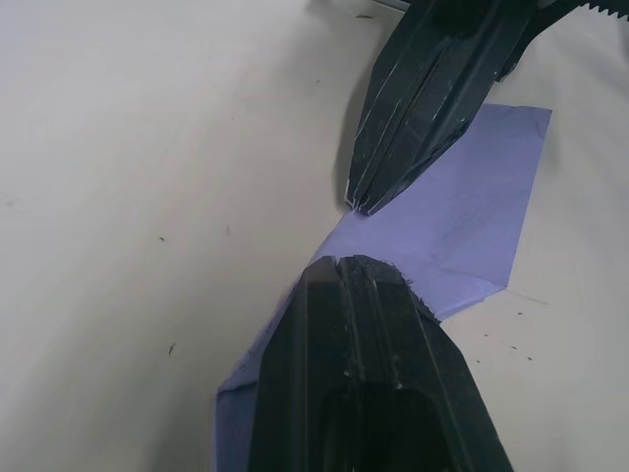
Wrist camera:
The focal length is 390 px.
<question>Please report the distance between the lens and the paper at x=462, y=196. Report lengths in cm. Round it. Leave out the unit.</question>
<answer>11</answer>
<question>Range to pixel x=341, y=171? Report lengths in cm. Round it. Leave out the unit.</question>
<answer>11</answer>
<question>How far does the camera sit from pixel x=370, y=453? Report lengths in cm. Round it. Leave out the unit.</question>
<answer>5</answer>
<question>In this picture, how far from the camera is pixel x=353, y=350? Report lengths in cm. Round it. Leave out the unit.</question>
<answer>6</answer>
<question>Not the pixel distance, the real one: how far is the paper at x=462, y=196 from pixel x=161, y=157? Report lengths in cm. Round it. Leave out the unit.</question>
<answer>8</answer>
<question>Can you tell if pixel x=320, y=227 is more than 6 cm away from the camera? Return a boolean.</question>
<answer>True</answer>
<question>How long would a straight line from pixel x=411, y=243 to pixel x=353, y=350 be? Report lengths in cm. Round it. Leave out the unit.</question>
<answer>5</answer>
